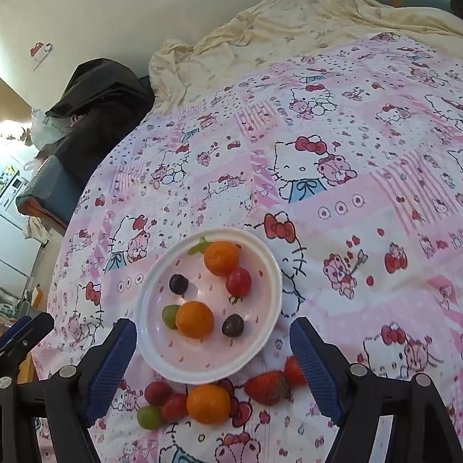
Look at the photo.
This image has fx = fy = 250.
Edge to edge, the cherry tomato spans 0.033 metres.
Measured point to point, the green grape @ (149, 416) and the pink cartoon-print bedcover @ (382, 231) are 0.324 metres apart.
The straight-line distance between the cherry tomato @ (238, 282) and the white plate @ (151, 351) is 0.137 metres.
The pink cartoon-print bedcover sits 0.211 metres from the camera.
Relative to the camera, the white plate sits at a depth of 0.282 metres.
